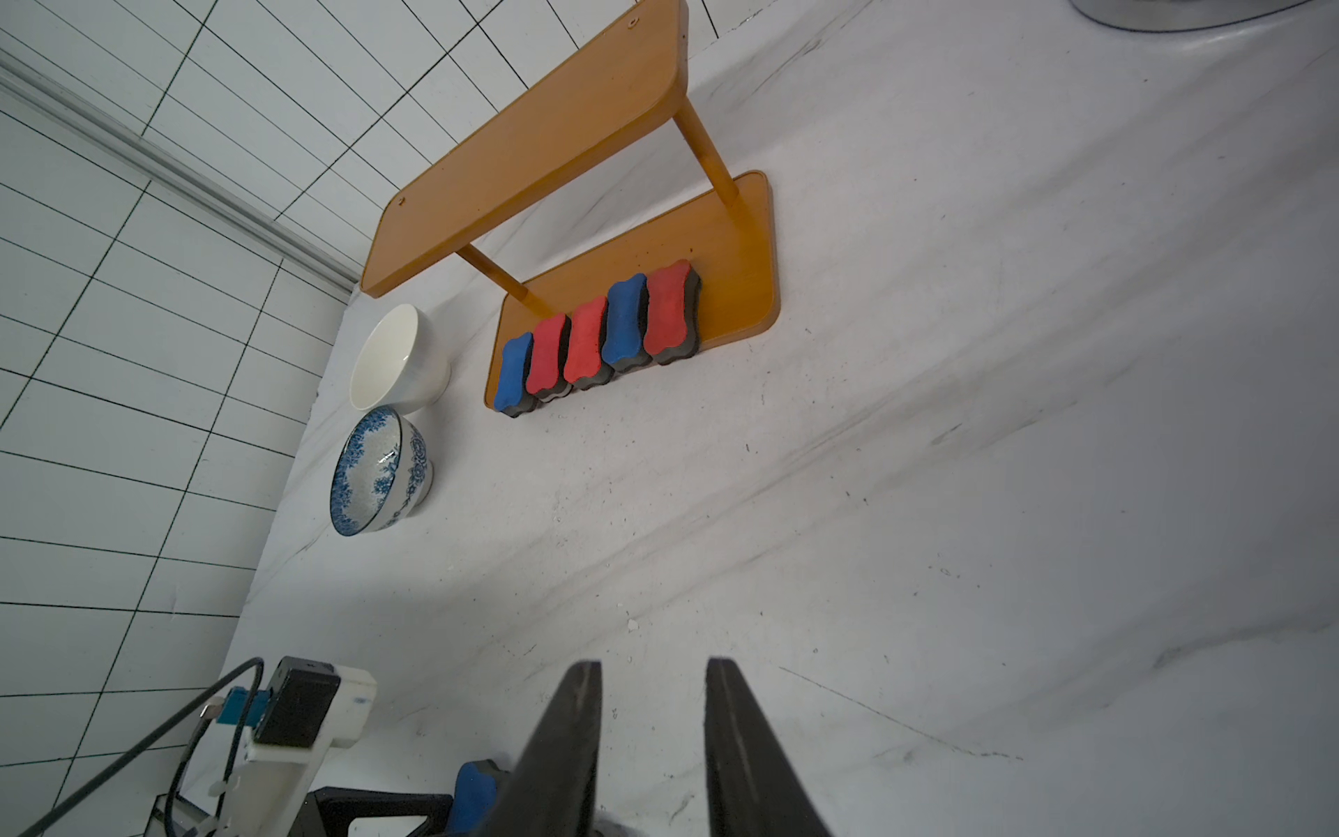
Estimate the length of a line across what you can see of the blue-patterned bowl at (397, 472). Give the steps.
Physical size ≈ 12.5 cm
Opposite edges: (331, 519), (418, 432)
Size in pixels = sqrt((418 - 331)^2 + (519 - 432)^2) = 123 px
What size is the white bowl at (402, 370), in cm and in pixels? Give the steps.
Physical size ≈ 9.2 cm
Opposite edges: (386, 404), (427, 318)
Size in pixels = sqrt((427 - 386)^2 + (404 - 318)^2) = 95 px
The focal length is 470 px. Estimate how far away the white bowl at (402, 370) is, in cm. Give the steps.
Depth = focal length * physical size / size in pixels = 470 * 9.2 / 95 = 45.5 cm
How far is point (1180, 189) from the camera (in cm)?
22.3
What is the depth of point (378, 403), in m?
0.474
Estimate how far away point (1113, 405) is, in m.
0.209
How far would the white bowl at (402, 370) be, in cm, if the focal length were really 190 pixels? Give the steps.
Depth = focal length * physical size / size in pixels = 190 * 9.2 / 95 = 18.4 cm
